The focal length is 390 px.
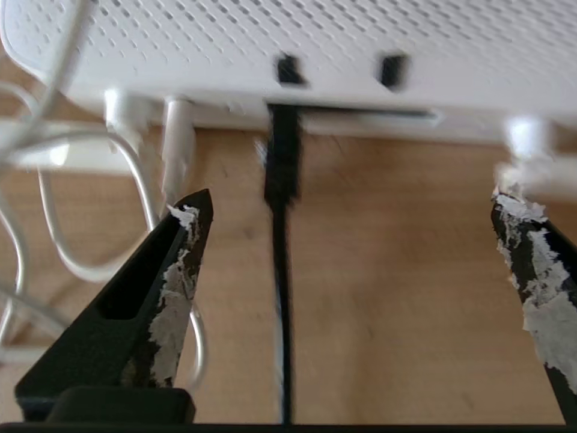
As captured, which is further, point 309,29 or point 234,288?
point 234,288

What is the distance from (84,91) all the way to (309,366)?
0.406ft

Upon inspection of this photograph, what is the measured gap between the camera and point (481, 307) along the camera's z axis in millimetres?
143

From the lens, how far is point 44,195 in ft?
0.541

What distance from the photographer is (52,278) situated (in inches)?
6.33

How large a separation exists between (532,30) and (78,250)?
18.2 cm

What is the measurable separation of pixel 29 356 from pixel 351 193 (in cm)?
14.0

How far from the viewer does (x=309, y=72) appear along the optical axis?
0.122 metres

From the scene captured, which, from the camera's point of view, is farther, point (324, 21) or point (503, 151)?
point (503, 151)

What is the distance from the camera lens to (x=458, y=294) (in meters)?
0.144

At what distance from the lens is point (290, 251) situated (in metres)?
0.154

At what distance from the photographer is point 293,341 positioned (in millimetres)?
148

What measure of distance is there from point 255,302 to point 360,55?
0.096 m

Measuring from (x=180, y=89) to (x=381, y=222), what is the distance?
8.7 centimetres

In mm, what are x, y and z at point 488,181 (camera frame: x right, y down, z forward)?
(81, -14, 151)

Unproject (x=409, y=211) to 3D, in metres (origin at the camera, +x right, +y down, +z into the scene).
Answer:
(0.048, -0.002, 0.151)

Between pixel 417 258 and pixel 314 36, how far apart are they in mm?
88

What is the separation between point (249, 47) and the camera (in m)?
0.125

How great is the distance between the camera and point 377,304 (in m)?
0.147

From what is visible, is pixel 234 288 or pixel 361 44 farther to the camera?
pixel 234 288

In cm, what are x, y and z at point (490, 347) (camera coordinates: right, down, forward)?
(7.6, 5.0, 14.0)
